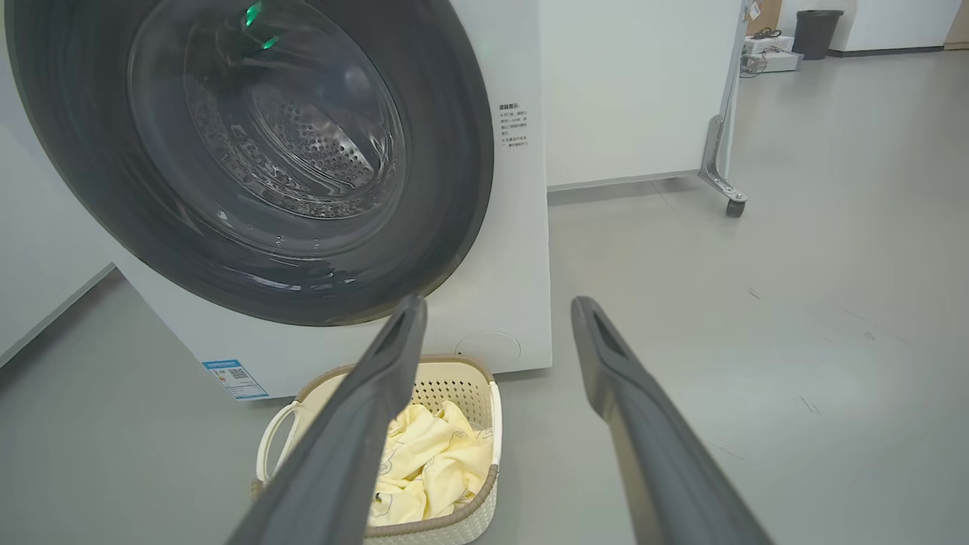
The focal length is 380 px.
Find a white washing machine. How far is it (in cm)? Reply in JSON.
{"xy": [291, 141], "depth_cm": 42.3}
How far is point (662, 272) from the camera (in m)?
0.840
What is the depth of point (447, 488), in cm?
43.8
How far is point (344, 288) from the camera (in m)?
0.455
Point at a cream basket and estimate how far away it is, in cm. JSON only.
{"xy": [452, 379], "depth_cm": 54.0}
